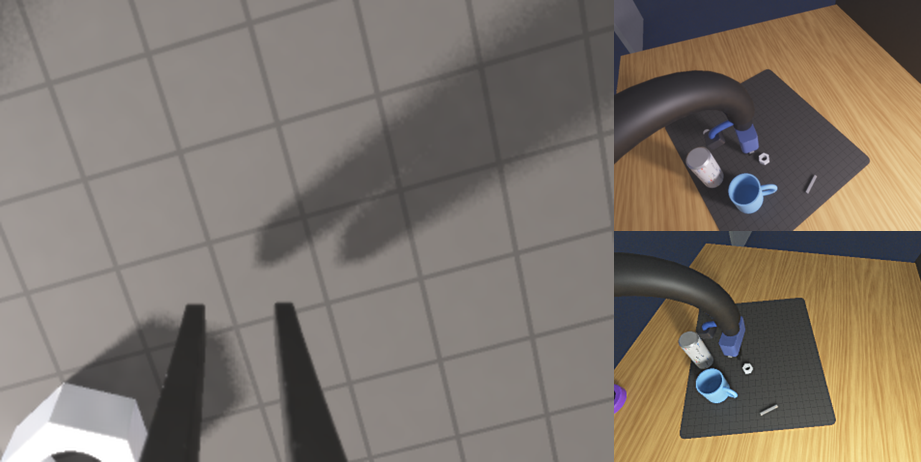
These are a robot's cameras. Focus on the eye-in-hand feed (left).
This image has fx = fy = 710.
[request] Which is at less depth: pixel (608, 447) or pixel (424, 226)?
[reply] Pixel (424, 226).
[request] Give the depth of pixel (268, 159) relative to the camera. A rough figure will do.
[reply] Roughly 5 in.
[request] I'm wondering how far pixel (32, 210) is from pixel (608, 447). A rough figure will do.
[reply] Roughly 5 in.
[request] Pixel (460, 24) is how far from the camera? A rough figure will do.
[reply] Roughly 5 in.
[request] Estimate the distance from the camera to pixel (32, 210). A rough figure will do.
[reply] Roughly 5 in.
[request] please estimate depth for pixel (210, 276)
A rough figure will do.
[reply] Roughly 5 in.
[request] Tell me the distance from the viewpoint to pixel (388, 229). A rough figure will do.
[reply] Roughly 5 in.
